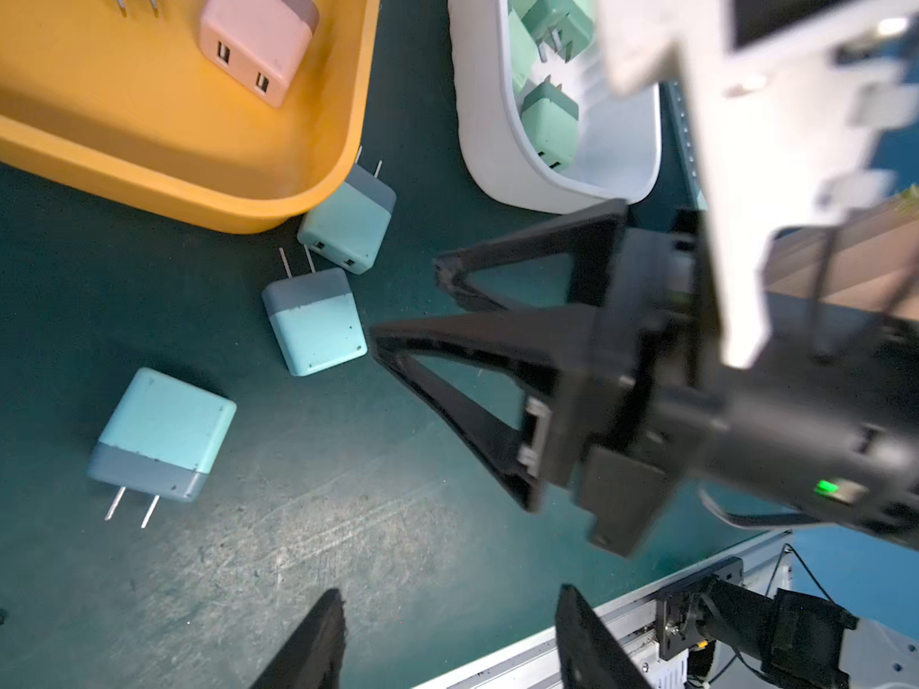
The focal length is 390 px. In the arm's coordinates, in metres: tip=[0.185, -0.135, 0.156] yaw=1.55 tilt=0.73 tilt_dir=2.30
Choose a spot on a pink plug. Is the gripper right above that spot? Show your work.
Pink plug: pixel (257, 34)
Going straight down, the gripper lands at: (309, 465)
Error right in the image ≈ -0.029 m
Error up in the image ≈ 0.194 m
Image right, in the arm's axes = (cos(yaw), sin(yaw)) = (cos(1.55), sin(1.55)) = (0.021, 1.000)
Image up, in the arm's axes = (-sin(yaw), cos(yaw)) = (-1.000, 0.021)
Move = error right × image right + error up × image up = -0.029 × (0.021, 1.000) + 0.194 × (-1.000, 0.021) = (-0.195, -0.025) m
Goal = tip + move = (0.185, -0.135) + (-0.195, -0.025) = (-0.010, -0.160) m
Length of the move = √((-0.195)² + (-0.025)²) = 0.197 m
Lined up (within 0.02 m)? 0.197 ≥ 0.02, so no
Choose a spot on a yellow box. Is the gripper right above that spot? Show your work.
Yellow box: pixel (84, 94)
Going straight down, the gripper lands at: (309, 465)
Error right in the image ≈ -0.092 m
Error up in the image ≈ 0.160 m
Image right, in the arm's axes = (cos(yaw), sin(yaw)) = (cos(1.55), sin(1.55)) = (0.021, 1.000)
Image up, in the arm's axes = (-sin(yaw), cos(yaw)) = (-1.000, 0.021)
Move = error right × image right + error up × image up = -0.092 × (0.021, 1.000) + 0.160 × (-1.000, 0.021) = (-0.162, -0.089) m
Goal = tip + move = (0.185, -0.135) + (-0.162, -0.089) = (0.023, -0.224) m
Length of the move = √((-0.162)² + (-0.089)²) = 0.185 m
Lined up (within 0.02 m)? 0.185 ≥ 0.02, so no
